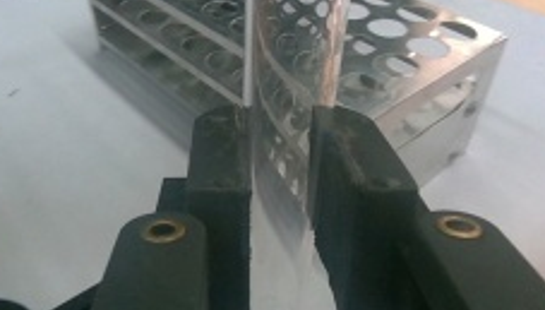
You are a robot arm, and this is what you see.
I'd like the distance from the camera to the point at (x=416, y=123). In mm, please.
243
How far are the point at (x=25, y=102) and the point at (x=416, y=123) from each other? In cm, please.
24.0
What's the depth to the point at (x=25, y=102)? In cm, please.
32.5
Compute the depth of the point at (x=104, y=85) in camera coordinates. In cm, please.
34.1
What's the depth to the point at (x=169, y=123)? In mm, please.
312
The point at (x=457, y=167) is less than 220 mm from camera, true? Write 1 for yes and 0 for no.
0
